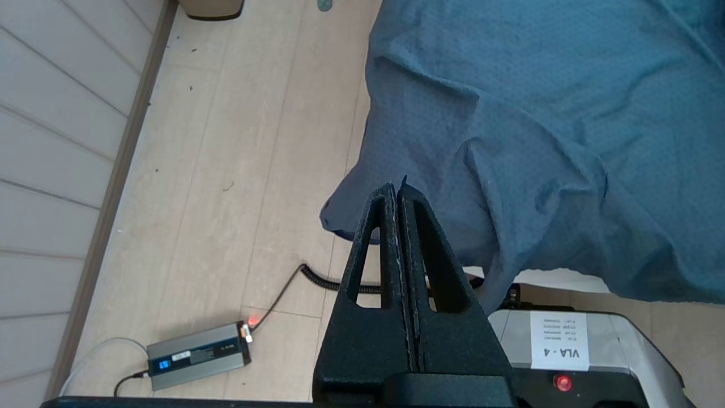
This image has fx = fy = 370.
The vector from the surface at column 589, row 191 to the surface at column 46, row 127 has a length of 73.8cm.
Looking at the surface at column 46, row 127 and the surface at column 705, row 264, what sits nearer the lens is the surface at column 705, row 264.
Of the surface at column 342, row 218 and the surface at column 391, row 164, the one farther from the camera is the surface at column 342, row 218.
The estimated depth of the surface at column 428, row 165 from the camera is 37.1cm.
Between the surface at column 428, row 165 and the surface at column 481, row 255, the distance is 11.7cm.
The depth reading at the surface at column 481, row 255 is 39.8cm.
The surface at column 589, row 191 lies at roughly 37.3cm from the camera.
